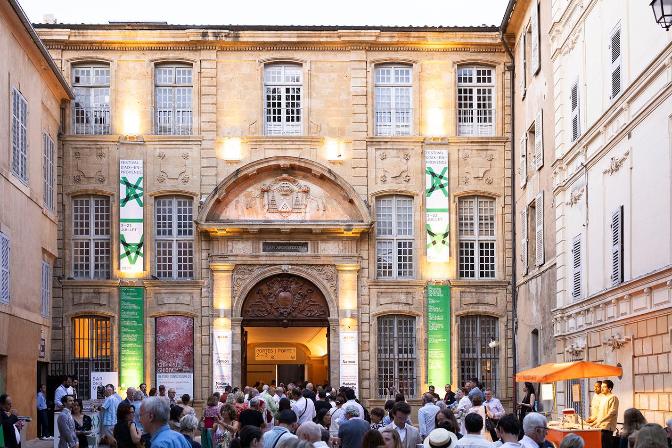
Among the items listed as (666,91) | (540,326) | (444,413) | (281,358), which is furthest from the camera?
(281,358)

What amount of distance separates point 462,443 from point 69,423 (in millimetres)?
9325

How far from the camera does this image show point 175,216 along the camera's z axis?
1198 inches

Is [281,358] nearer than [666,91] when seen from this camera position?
No

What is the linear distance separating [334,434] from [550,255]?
11.6 m

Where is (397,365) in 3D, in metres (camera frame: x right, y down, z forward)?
(1.75, 4.01, 30.39)

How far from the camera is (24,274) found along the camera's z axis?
2571 centimetres

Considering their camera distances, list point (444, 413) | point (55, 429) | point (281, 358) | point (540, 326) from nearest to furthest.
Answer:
point (444, 413), point (55, 429), point (540, 326), point (281, 358)

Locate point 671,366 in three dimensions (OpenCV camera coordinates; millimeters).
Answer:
(5050, 2141, 16159)

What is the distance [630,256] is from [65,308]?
17.1 meters

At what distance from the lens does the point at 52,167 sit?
96.3 feet

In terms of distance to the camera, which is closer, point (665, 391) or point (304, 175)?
point (665, 391)

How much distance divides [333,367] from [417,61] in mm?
9158

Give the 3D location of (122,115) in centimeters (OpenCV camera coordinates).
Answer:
(-612, -311, 3056)

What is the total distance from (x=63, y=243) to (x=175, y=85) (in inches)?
218

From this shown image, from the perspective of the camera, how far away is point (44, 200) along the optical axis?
92.4 ft

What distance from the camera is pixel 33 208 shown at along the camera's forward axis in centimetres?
2666

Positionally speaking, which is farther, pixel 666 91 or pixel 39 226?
pixel 39 226

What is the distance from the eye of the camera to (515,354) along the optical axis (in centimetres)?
3010

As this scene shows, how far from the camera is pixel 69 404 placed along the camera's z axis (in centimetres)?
1769

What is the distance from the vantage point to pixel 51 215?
29002 mm

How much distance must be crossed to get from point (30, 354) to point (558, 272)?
12.9 m

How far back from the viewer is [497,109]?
3115 cm
